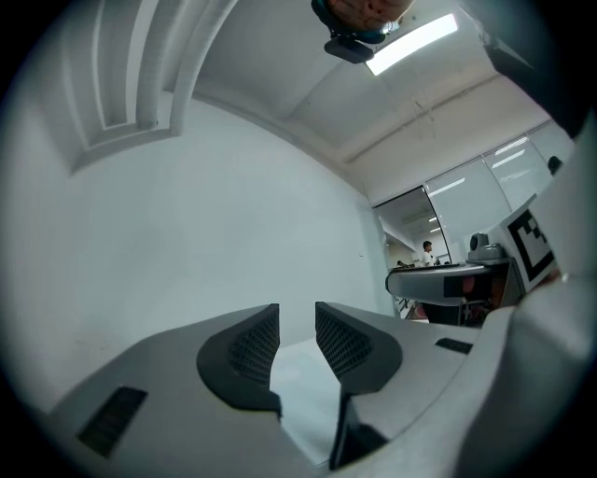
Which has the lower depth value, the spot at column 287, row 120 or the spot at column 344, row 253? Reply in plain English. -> The spot at column 344, row 253.
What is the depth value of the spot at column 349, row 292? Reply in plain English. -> Close to 3.7 ft.
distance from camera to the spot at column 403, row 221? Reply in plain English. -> Looks like 13.4 ft.
